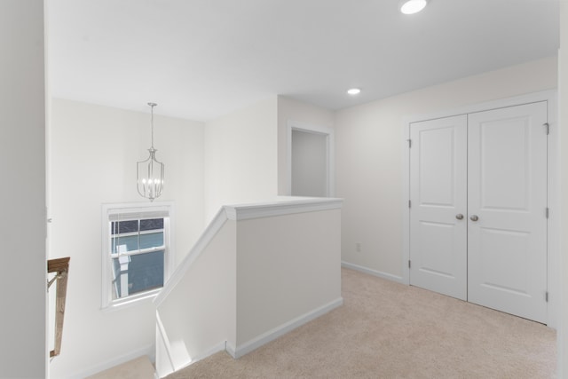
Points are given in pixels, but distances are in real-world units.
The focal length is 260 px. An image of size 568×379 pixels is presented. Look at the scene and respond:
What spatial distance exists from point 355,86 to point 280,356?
110 inches

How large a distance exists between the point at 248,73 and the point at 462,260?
3.03 metres

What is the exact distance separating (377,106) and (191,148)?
3.25 m

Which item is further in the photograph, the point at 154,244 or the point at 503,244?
the point at 154,244

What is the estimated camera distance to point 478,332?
220cm

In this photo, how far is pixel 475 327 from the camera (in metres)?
2.29

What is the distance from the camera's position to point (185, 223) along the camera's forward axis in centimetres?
473

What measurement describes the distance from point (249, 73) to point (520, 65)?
8.47 ft

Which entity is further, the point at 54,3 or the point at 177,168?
the point at 177,168

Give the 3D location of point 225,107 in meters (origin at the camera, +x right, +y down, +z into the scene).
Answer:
(-0.88, -1.23, 3.92)

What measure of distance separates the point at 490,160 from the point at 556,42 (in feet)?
3.40

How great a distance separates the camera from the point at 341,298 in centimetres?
267

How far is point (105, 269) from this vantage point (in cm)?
385

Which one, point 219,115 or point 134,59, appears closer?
point 134,59

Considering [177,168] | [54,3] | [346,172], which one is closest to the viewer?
[54,3]

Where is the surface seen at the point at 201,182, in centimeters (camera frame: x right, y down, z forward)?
(-157, -13, 491)

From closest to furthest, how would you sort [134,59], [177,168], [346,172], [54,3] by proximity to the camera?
[54,3] → [134,59] → [346,172] → [177,168]

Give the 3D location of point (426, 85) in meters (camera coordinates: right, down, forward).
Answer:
(1.64, -1.19, 2.99)

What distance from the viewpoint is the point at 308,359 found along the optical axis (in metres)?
1.85

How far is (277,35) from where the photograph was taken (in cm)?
200

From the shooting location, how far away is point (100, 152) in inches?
152

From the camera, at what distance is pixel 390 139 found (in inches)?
133

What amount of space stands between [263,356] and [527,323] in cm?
240
